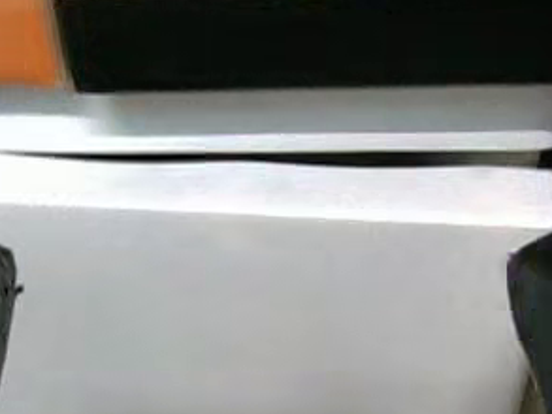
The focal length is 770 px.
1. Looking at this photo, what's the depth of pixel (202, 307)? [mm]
236 mm
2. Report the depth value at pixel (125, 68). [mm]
201 mm
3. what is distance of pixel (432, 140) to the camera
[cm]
22.2 cm
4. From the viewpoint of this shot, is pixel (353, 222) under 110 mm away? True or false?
False
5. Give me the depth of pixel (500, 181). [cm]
21.8 cm
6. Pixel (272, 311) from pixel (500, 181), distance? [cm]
7.6 cm
